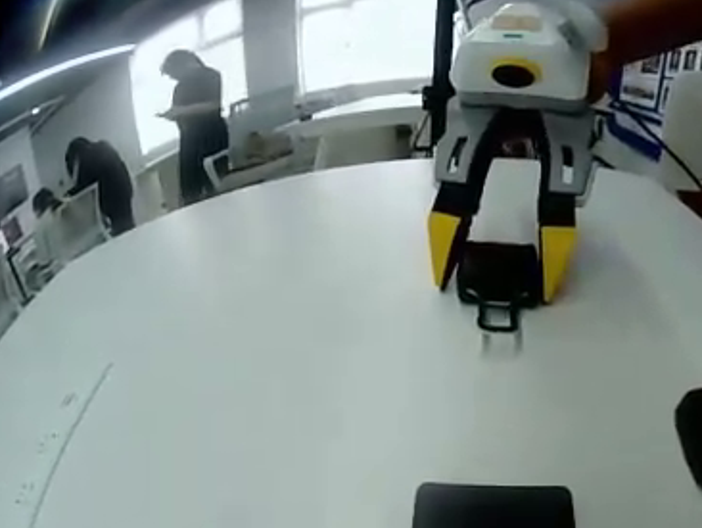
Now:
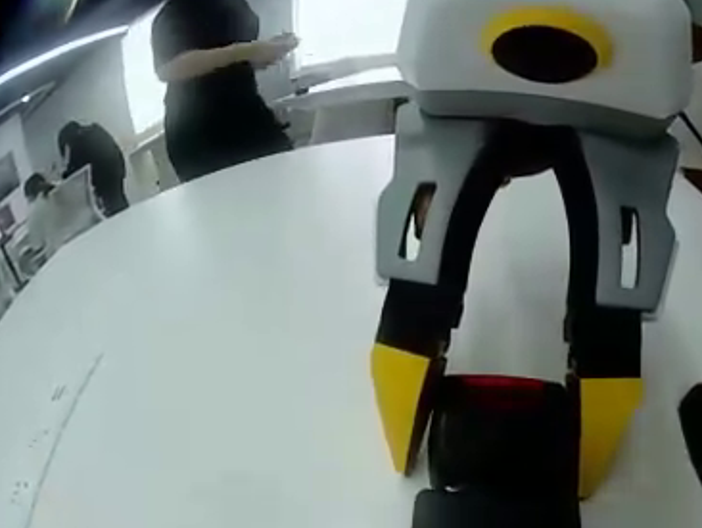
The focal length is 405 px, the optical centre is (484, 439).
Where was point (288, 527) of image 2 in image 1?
[292, 524]
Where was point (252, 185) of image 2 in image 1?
[259, 208]
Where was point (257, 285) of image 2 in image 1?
[266, 301]
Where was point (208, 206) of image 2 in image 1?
[216, 226]
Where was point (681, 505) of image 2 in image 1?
[677, 503]
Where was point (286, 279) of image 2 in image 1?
[294, 296]
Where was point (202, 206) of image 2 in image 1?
[211, 226]
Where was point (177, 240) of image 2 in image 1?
[186, 259]
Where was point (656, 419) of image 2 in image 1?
[650, 423]
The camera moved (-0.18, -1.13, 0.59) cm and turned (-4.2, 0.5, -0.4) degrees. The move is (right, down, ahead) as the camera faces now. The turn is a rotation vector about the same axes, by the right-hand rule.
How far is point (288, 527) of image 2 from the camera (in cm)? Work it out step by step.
In image 1: (292, 524)
Lens distortion: too large to triangulate
Depth by eye ≈ 14.1 cm
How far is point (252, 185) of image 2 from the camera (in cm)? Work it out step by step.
In image 1: (259, 208)
Lens distortion: too large to triangulate
Depth by eye ≈ 35.9 cm
